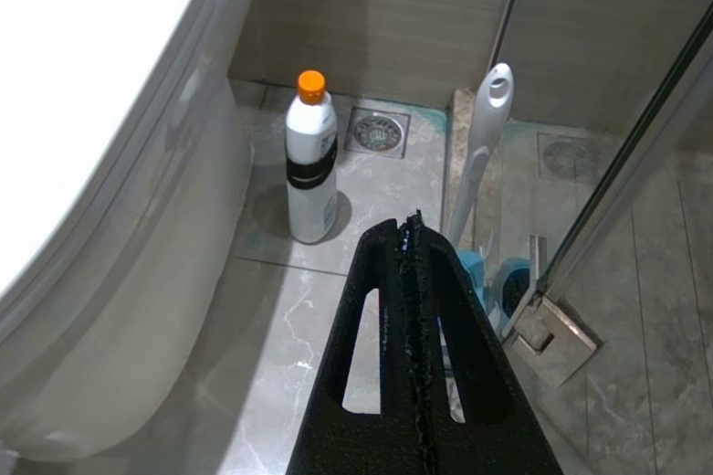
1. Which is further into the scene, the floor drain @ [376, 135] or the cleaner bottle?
The floor drain.
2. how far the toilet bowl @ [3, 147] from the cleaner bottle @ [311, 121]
Roughly 35 cm.
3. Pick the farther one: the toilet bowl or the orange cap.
The orange cap.
